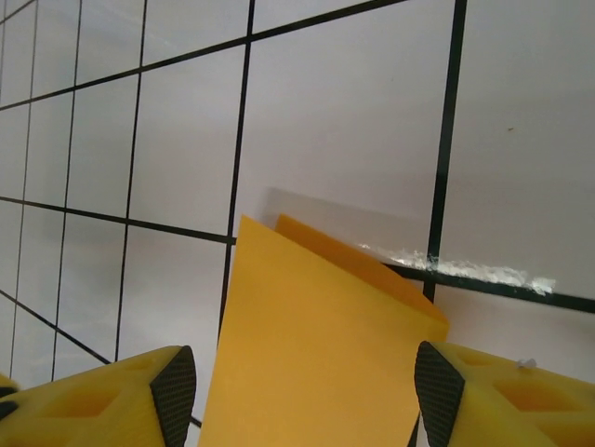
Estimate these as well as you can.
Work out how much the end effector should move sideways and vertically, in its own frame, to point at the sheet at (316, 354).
right: 0.2 in; down: 1.4 in

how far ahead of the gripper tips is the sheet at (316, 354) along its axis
about 1.5 in

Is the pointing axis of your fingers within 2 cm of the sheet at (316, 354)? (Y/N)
N

